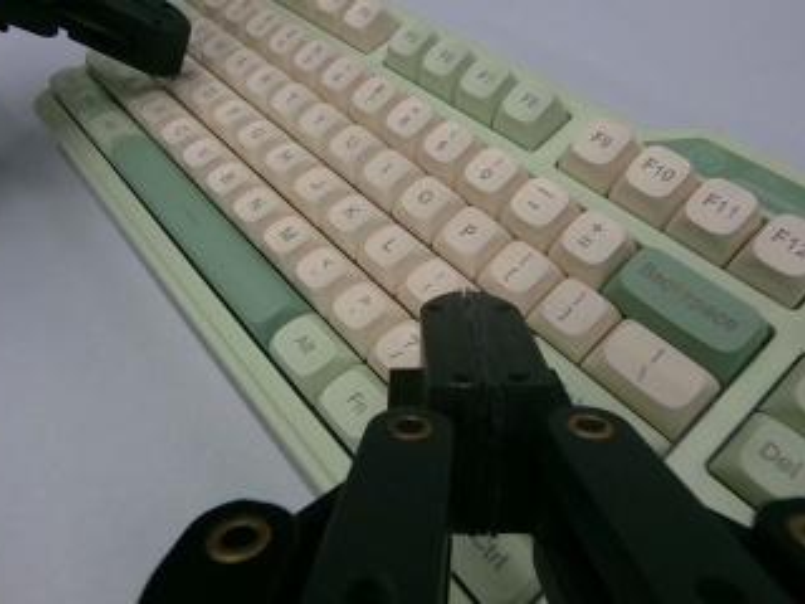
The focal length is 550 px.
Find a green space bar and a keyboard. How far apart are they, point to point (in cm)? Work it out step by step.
Green space bar: pixel (242, 275), depth: about 16.7 cm
Keyboard: pixel (355, 169), depth: about 18.2 cm
Offset across the image: about 4.9 cm
Depth offset = 18.2 - 16.7 = 1.5 cm
Total distance = sqrt(offset across the image^2 + depth offset^2) = sqrt(4.9^2 + 1.5^2) = 5.1 cm
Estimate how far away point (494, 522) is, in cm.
7.6
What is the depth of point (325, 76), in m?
0.203
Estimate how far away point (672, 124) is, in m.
0.208
